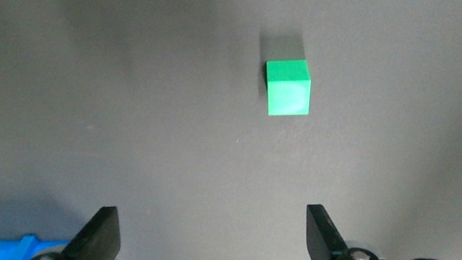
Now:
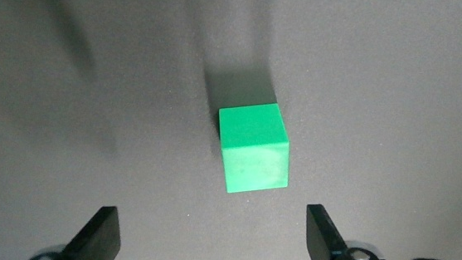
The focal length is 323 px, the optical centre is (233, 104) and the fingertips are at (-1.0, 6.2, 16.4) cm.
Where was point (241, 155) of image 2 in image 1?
[279, 88]
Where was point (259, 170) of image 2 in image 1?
[290, 100]
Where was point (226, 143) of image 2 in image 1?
[270, 79]
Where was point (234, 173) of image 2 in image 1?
[273, 100]
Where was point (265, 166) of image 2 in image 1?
[295, 97]
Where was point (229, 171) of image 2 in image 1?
[270, 99]
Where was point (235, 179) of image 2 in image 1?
[274, 105]
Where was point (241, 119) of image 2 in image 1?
[281, 66]
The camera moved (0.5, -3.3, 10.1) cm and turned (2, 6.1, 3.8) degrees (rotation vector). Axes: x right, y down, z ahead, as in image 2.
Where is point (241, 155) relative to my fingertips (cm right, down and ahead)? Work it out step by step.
In image 1: (279, 88)
Lens distortion: small
Without the rotation = (279, 88) rotated by (-2, -6.1, -3.8) degrees = (244, 98)
Disparity in y = 98 − 155 = -57 px
Pixels from centre = 98 − 104 = -6 px
Depth = (focal length × move down − pixels from centre × move ahead) ÷ disparity = (323 × (-3.3) − (-6) × 10.1) ÷ (-57) = (-1065.9 − (-60.6)) ÷ (-57) = -1005.3 ÷ (-57) = 17.6 cm
Right of the camera = (x − centre x) × depth ÷ focal length = (241 − 233) × 17.6 ÷ 323 = 0.4 cm
Down from the camera = (y − centre y) × depth ÷ focal length = (155 − 104) × 17.6 ÷ 323 = 2.8 cm
Offset = (right, down, depth) − fingertips = (0.4, 2.8, 17.6) − (-1.0, 6.2, 16.4) = (1.4, -3.4, 1.2) cm
Would the fingertips close on that exact spot? no
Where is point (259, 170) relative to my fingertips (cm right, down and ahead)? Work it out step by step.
In image 1: (290, 100)
Lens distortion: small
Without the rotation = (290, 100) rotated by (-2, -6.1, -3.8) degrees = (255, 109)
Disparity in y = 109 − 170 = -61 px
Pixels from centre = 109 − 104 = 5 px
Depth = (focal length × move down − pixels from centre × move ahead) ÷ disparity = (323 × (-3.3) − 5 × 10.1) ÷ (-61) = (-1065.9 − 50.5) ÷ (-61) = -1116.4 ÷ (-61) = 18.3 cm
Right of the camera = (x − centre x) × depth ÷ focal length = (259 − 233) × 18.3 ÷ 323 = 1.5 cm
Down from the camera = (y − centre y) × depth ÷ focal length = (170 − 104) × 18.3 ÷ 323 = 3.7 cm
Offset = (right, down, depth) − fingertips = (1.5, 3.7, 18.3) − (-1.0, 6.2, 16.4) = (2.5, -2.5, 1.9) cm
Would the fingertips close on that exact spot? no
